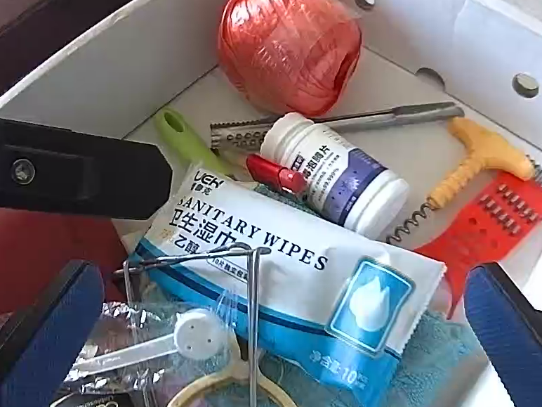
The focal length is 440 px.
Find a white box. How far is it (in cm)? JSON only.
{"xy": [138, 40], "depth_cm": 28.5}
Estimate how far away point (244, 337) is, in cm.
20.6
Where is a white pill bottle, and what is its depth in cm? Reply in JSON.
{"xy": [353, 189], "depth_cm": 24.7}
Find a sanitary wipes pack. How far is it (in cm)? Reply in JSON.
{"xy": [345, 300], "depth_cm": 20.6}
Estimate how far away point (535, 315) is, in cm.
7.7
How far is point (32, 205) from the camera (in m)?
0.079
